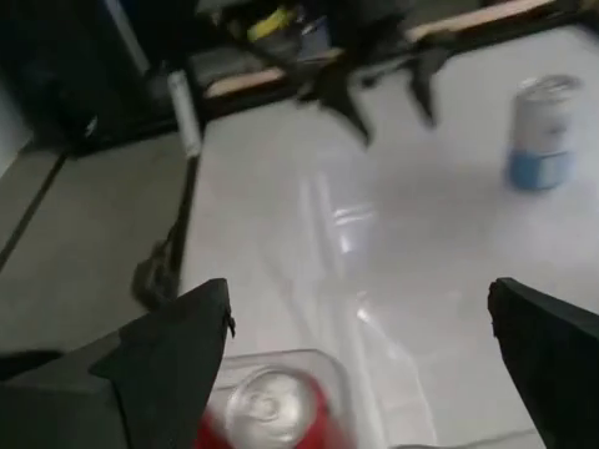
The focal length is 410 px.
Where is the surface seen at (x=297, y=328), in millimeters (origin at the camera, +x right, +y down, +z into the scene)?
(-1, 109, 429)

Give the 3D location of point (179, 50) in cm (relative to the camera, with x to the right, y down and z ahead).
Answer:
(-21.1, -30.6, 72.7)

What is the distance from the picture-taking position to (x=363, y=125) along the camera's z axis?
0.400 meters

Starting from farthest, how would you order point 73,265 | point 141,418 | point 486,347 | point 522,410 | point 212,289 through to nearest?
point 73,265 → point 486,347 → point 522,410 → point 212,289 → point 141,418

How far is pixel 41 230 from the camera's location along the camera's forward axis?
7.489 feet

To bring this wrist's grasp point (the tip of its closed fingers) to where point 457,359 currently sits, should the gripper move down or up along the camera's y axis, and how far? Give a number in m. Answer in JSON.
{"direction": "down", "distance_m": 0.104}

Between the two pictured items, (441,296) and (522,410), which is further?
(441,296)

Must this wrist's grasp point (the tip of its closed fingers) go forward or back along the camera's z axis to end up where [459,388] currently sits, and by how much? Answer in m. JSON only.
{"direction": "forward", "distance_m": 0.236}

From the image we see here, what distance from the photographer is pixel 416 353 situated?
1.234ft

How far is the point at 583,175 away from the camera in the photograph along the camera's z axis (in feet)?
1.514

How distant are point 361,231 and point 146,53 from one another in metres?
0.513

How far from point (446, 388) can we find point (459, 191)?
24.9 cm

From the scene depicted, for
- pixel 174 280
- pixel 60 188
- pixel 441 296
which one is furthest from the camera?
pixel 60 188

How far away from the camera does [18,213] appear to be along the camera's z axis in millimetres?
2480

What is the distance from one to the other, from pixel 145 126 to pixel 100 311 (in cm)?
119.3

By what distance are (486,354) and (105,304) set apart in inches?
67.67

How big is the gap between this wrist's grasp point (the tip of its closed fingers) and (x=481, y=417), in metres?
0.290

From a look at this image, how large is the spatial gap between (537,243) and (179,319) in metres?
0.436

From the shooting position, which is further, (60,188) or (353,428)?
(60,188)

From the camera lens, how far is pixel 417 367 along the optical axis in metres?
0.367

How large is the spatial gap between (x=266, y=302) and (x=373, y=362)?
0.141 meters

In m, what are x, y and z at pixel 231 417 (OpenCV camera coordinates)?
(-0.041, 0.117, 0.248)

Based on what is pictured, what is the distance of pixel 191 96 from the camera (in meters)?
0.771

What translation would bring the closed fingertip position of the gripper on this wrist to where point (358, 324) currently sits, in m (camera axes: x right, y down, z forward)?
(0.045, 0.083, 0.305)

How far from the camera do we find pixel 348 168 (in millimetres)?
589

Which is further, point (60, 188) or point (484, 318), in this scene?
point (60, 188)

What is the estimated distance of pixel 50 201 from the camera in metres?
2.461
